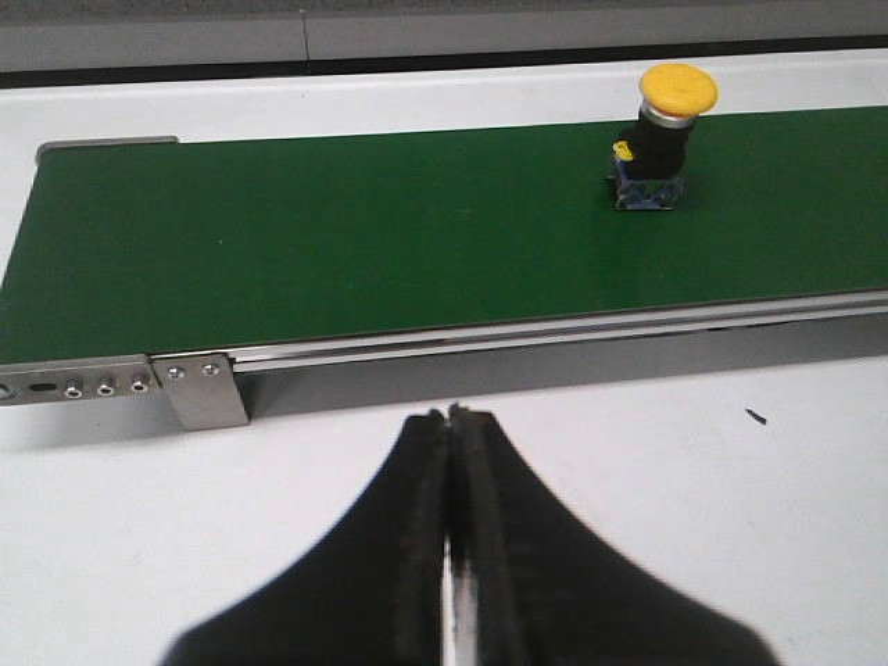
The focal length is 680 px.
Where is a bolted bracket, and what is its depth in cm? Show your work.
Location: (201, 390)
Edge pixels: (167, 396), (237, 389)
Size in pixels = sqrt((237 - 167)^2 + (396 - 389)^2) = 70 px
Physical size ≈ 3.3 cm
Depth = focal length * physical size / size in pixels = 680 * 3.3 / 70 = 32.1 cm
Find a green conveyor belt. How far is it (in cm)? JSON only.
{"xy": [348, 236], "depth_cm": 36.9}
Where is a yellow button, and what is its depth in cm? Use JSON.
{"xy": [665, 136], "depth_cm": 36.0}
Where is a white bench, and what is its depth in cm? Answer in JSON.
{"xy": [722, 486], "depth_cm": 36.9}
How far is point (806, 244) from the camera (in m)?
0.380
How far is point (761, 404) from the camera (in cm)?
40.2
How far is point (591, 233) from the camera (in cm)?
37.8
